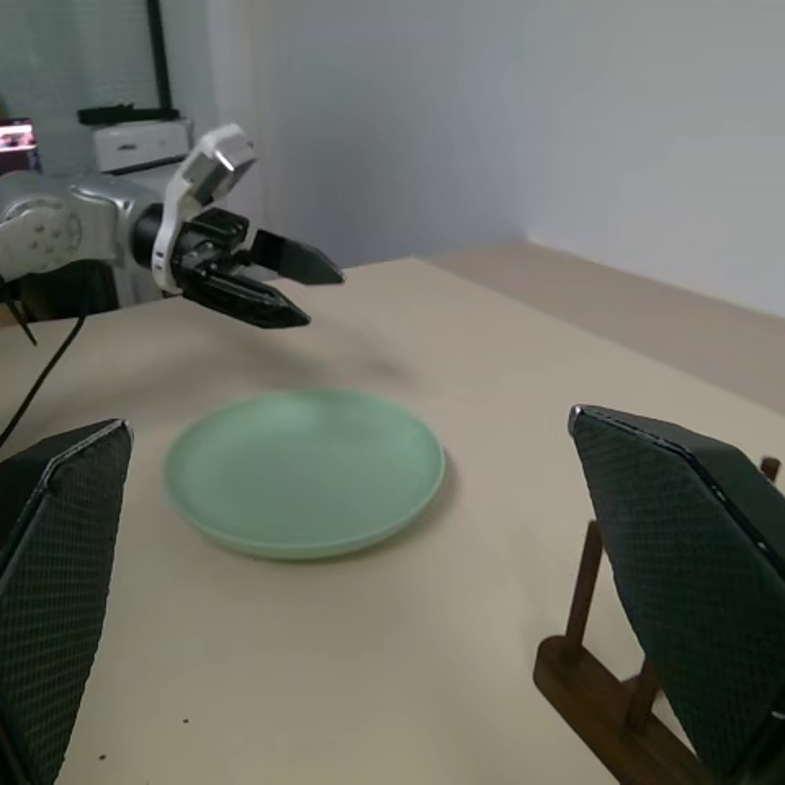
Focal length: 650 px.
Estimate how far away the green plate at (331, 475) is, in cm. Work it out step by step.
Real size ≈ 18.2 cm
Endpoints: (164, 475), (442, 475)
Size in the image = 442 - 164 = 278 px
Distance = focal length × real size / size in the image = 650 × 18.2 / 278 = 42.6 cm
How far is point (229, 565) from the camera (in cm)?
36.5
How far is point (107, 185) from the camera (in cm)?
44.9
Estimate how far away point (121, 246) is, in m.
0.455
